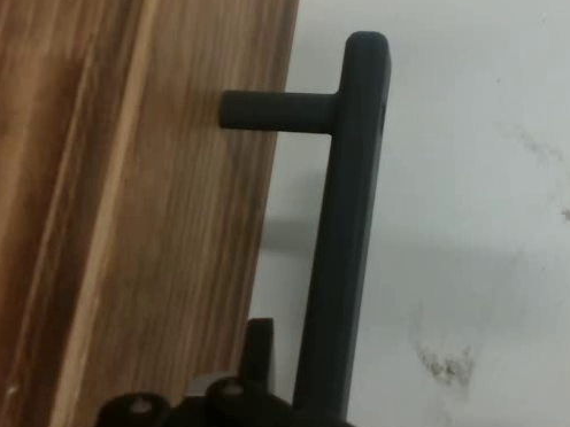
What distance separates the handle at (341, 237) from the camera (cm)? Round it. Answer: 21 centimeters.
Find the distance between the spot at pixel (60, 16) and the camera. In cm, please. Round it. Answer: 18 centimeters.
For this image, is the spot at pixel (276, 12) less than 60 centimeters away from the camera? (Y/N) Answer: Y.
